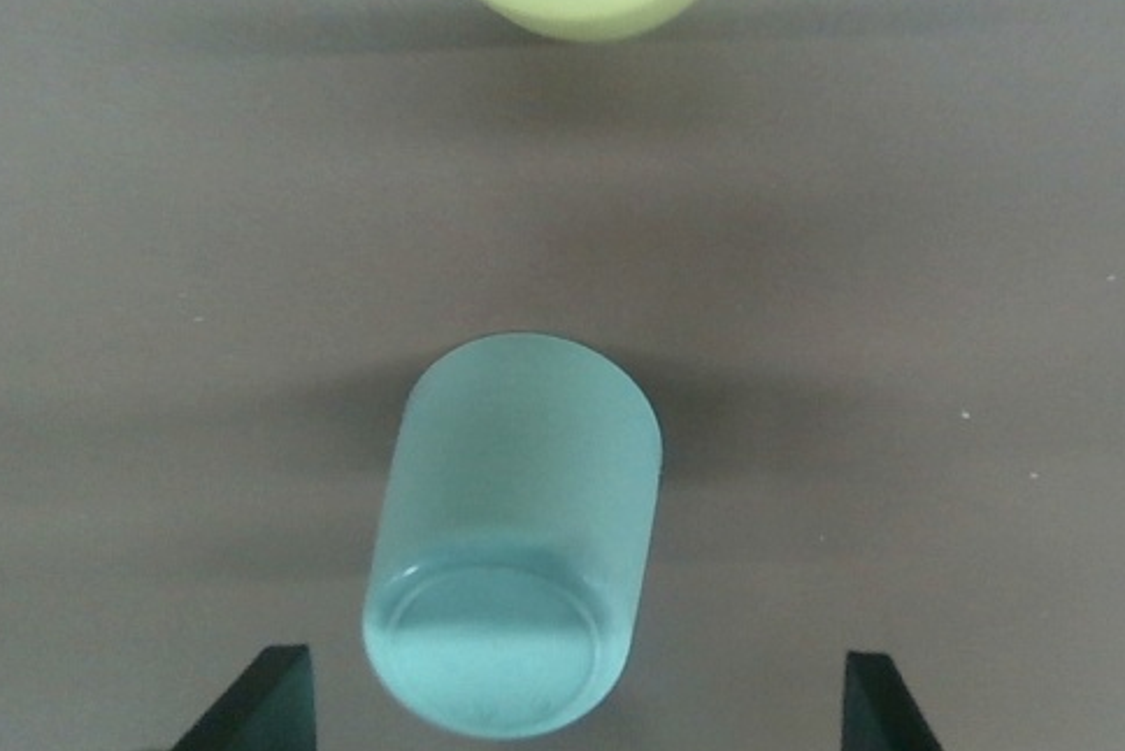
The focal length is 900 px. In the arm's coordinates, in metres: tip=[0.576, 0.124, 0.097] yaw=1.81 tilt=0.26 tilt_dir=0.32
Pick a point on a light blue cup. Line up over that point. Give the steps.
Light blue cup: at (514, 528)
Spot straight below the gripper: (590, 612)
Offset right in the picture ≈ -0.015 m
Offset up in the picture ≈ 0.016 m
Picture right, in the arm's axes = (cos(yaw), sin(yaw)) = (cos(1.81), sin(1.81)) = (-0.237, 0.972)
Picture up, in the arm's axes = (-sin(yaw), cos(yaw)) = (-0.972, -0.237)
Move = offset right × picture right + offset up × picture up = -0.015 × (-0.237, 0.972) + 0.016 × (-0.972, -0.237) = (-0.012, -0.018) m
New position = tip + move = (0.576, 0.124) + (-0.012, -0.018) = (0.564, 0.106) m
Length of the move = √((-0.012)² + (-0.018)²) = 0.022 m
Lined up before moving (within 0.02 m)? 0.022 ≥ 0.02, so no
